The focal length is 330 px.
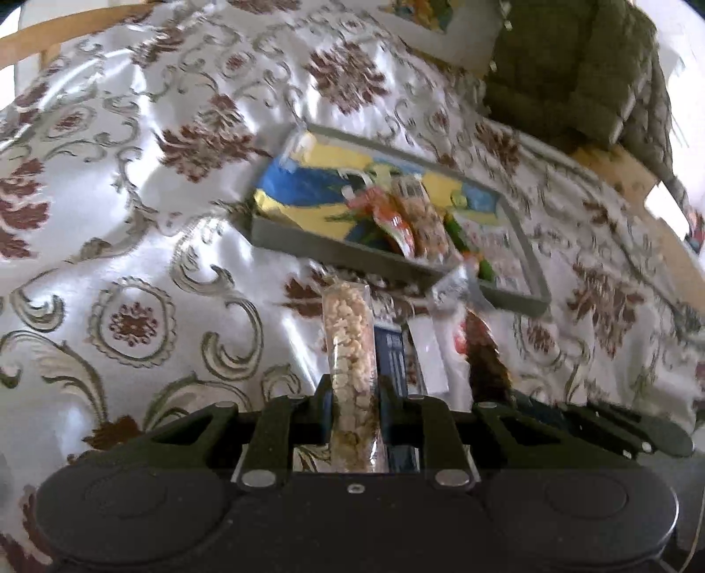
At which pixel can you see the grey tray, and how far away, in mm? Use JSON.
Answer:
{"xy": [334, 247], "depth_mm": 309}

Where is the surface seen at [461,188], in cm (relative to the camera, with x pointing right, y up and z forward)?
(17.5, 19.2, 50.7)

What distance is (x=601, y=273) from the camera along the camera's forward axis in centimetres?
40.0

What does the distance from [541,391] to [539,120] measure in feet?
2.291

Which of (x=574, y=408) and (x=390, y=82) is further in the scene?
(x=390, y=82)

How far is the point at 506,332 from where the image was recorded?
328 mm

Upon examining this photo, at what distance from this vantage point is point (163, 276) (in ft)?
0.734

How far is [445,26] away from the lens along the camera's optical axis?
0.766m

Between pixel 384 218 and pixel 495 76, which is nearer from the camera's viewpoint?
pixel 384 218

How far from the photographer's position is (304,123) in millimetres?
434

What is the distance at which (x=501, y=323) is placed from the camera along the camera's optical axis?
1.089 feet

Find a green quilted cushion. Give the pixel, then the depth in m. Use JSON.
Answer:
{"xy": [573, 65], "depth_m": 0.501}

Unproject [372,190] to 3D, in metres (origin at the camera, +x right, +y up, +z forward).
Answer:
(0.020, 0.140, 0.389)

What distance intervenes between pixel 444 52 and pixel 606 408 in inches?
45.38

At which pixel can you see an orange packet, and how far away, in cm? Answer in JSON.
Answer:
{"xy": [392, 220], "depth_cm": 32.6}

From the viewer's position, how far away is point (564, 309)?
0.404 metres

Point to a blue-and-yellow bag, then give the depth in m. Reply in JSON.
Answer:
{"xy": [307, 193], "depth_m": 0.382}

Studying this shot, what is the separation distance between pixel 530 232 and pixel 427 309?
12.56 inches

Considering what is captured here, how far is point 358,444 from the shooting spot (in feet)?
0.395

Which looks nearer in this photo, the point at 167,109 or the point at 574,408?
the point at 574,408

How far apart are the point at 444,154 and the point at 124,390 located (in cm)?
58.9
